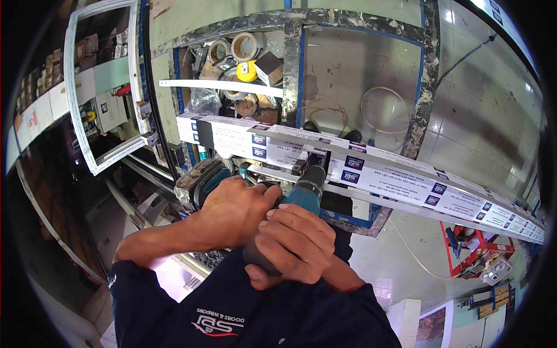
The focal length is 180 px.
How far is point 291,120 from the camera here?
45.8cm

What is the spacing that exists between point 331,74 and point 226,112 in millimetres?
747

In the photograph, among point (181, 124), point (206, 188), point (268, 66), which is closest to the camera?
point (206, 188)

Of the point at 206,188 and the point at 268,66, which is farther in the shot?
the point at 268,66

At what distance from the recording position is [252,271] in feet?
0.560

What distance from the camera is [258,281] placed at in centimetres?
17.4

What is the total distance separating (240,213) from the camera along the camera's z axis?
220 mm

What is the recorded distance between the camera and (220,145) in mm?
534

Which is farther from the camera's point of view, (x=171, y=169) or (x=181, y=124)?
(x=171, y=169)

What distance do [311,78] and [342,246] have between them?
99.2 cm

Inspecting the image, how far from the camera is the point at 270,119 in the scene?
551 millimetres

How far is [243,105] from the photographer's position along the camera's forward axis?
0.596 metres

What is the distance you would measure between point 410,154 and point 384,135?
796mm

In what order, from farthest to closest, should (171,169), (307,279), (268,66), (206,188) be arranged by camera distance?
(171,169)
(268,66)
(206,188)
(307,279)

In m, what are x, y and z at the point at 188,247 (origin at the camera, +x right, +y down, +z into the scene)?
(-0.132, 0.111, 0.214)

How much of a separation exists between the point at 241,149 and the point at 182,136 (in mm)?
266

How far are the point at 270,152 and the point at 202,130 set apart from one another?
0.820ft

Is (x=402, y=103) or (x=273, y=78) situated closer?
(x=273, y=78)

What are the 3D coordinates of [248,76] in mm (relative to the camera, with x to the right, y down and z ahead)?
(-94, -275, 474)

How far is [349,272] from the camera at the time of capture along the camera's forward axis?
334 millimetres

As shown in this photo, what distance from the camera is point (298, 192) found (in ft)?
0.857

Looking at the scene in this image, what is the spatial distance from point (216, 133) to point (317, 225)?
16.84 inches

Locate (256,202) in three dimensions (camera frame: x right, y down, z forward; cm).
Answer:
(-3.1, 4.2, 22.7)
